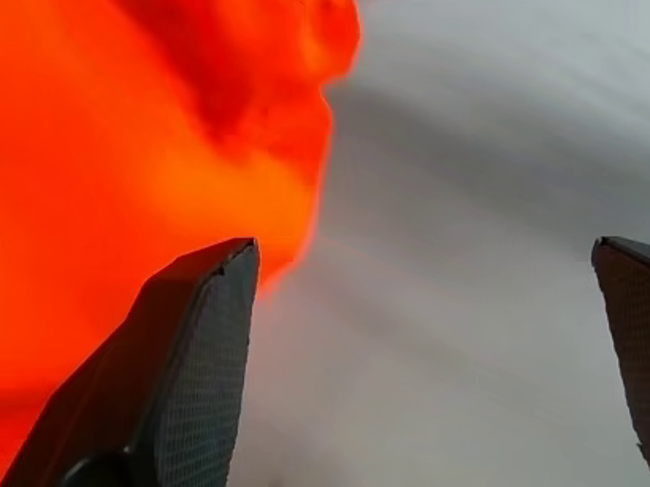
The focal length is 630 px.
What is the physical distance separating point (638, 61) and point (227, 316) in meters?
0.284

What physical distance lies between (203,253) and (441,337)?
0.309 feet

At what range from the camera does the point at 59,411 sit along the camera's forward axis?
0.219ft

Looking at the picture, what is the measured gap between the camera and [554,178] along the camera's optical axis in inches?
8.82

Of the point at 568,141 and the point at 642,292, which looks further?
the point at 568,141

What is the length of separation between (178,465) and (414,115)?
17.6 centimetres

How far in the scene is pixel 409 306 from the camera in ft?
0.568

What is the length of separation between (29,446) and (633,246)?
84 millimetres

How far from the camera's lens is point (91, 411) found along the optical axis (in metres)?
0.064

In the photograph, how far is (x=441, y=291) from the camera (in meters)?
0.178

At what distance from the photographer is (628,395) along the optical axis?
9.0 cm

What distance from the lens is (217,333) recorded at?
8.1cm

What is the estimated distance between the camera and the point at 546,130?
0.790 feet

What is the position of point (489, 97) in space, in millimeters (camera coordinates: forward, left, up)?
(244, -66, 59)

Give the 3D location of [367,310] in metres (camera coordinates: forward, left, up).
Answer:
(0.169, -0.011, -0.018)

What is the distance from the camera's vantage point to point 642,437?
8.5cm

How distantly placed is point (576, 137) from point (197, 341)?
0.213m

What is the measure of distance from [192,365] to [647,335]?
0.060 m

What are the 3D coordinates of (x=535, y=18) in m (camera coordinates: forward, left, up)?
(0.290, -0.101, 0.109)

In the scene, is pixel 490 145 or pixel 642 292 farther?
pixel 490 145
